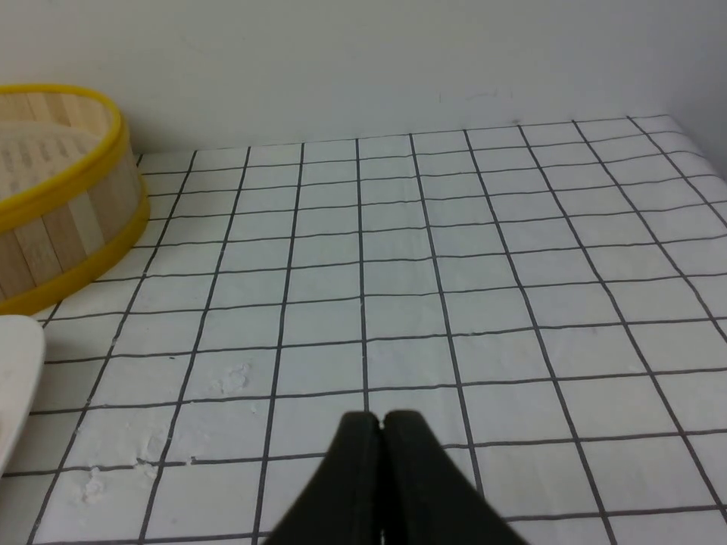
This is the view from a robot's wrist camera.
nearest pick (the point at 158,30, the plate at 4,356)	plate at 4,356
